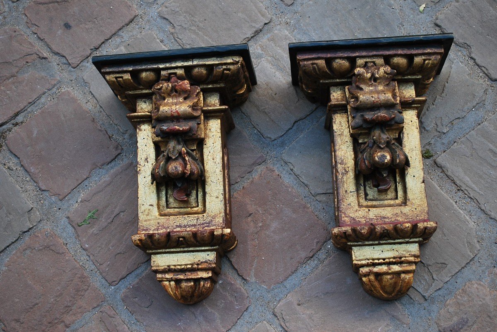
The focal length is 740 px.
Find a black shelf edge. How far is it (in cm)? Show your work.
Position in the image: (179, 56)
Edges: (91, 58), (249, 54)
Apparent size = √((249 - 91)² + (58 - 54)²) = 158 px
True size ≈ 19.0 cm
Depth = focal length · true size / apparent size = 740 · 19.0 / 158 = 89.0 cm
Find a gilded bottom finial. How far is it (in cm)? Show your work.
Position in the image: (385, 266)
Edges: (353, 267), (415, 265)
Apparent size = √((415 - 353)² + (267 - 265)²) = 62 px
True size ≈ 7.4 cm
Depth = focal length · true size / apparent size = 740 · 7.4 / 62 = 88.3 cm
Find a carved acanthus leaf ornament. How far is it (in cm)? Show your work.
Position in the image: (377, 119)
Edges: (370, 62), (384, 190)
Apparent size = √((384 - 370)² + (190 - 62)²) = 129 px
True size ≈ 15.2 cm
Depth = focal length · true size / apparent size = 740 · 15.2 / 129 = 87.2 cm
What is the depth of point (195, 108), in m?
0.90
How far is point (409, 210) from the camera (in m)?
0.88
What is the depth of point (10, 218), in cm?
97.4
